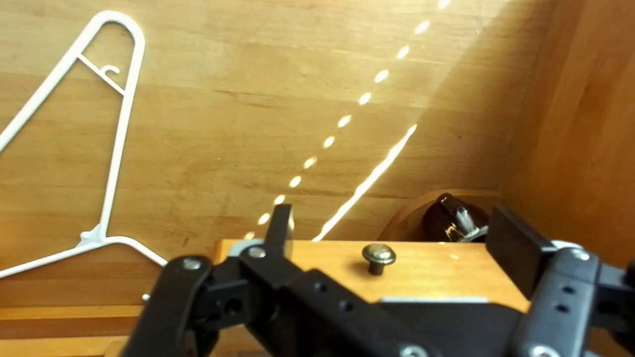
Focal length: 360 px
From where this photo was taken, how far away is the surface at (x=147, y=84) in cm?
34.9
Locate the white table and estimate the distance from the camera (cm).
no white table visible
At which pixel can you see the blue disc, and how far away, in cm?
not in frame
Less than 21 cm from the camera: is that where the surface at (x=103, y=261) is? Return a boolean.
false
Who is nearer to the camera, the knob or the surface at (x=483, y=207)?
knob
